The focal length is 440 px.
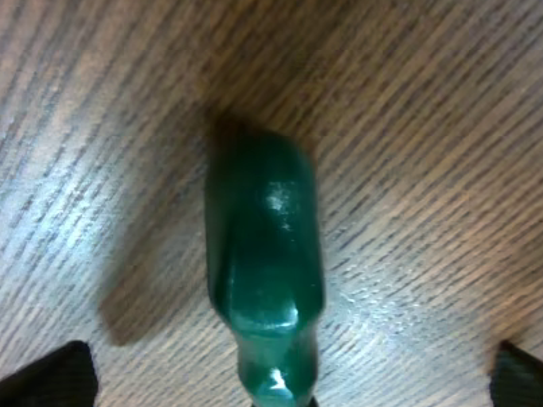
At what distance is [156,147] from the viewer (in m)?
0.08

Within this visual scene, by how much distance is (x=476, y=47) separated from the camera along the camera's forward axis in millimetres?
63

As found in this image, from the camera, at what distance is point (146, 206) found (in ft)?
0.28

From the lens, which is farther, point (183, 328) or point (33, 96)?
point (183, 328)

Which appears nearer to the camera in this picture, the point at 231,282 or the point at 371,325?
the point at 231,282

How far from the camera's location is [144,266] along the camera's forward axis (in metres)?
0.09

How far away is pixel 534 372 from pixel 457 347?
1.9 centimetres

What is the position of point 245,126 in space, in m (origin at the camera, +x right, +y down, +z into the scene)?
(-0.004, -0.013, 0.074)

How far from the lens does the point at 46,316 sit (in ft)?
0.34

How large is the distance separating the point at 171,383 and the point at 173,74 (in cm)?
7.8

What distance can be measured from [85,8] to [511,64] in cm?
6.5

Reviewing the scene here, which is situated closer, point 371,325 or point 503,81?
point 503,81

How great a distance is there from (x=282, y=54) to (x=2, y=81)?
48mm

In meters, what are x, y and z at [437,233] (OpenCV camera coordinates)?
(0.031, 0.006, 0.080)

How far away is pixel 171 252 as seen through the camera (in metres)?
0.09

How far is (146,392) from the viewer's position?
0.12 m

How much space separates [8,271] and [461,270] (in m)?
0.10

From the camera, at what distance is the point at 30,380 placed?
74 mm

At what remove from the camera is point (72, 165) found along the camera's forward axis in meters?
0.08

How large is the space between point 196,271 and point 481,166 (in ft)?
0.19

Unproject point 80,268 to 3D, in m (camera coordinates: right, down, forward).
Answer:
(-0.041, 0.014, 0.095)
